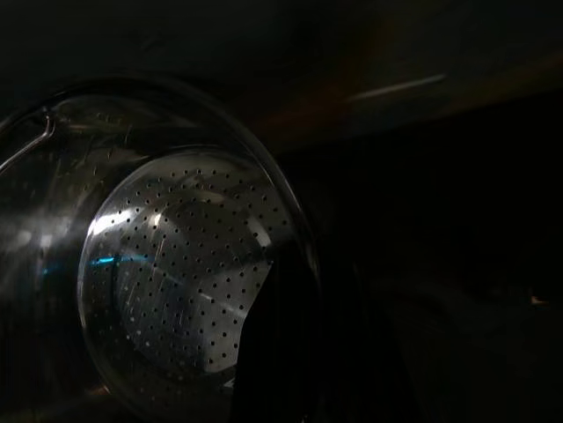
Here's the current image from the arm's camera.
<question>Need depth of the perforated steel colander at pixel column 168, row 282 from the camera. Roughly is fine.</question>
<answer>18 centimeters</answer>
<question>Which object, the spot at pixel column 301, row 208 or the spot at pixel column 44, row 223, has more distance to the camera?</question>
<answer>The spot at pixel column 44, row 223</answer>
<question>How distant is the spot at pixel column 51, row 175 from the perforated steel colander at pixel column 168, row 282? Roughly is fine.</question>
<answer>8 centimeters</answer>
<question>How far back from the lens is the spot at pixel column 110, row 174? Roughly is fine.</question>
<answer>18 centimeters</answer>
<question>Looking at this photo, what's the depth of the spot at pixel column 113, row 148? Roughly is fine.</question>
<answer>17 centimeters</answer>
<question>How far from the camera would you say the spot at pixel column 188, row 226 is? Roughly is fine.</question>
<answer>18 centimeters</answer>
<question>How far does the spot at pixel column 113, row 148 sit from the spot at pixel column 44, row 223? Roughly is fine.</question>
<answer>5 centimeters</answer>
<question>What distance separates the spot at pixel column 51, row 175 from the camera? Roughly is fine.</question>
<answer>17 centimeters</answer>
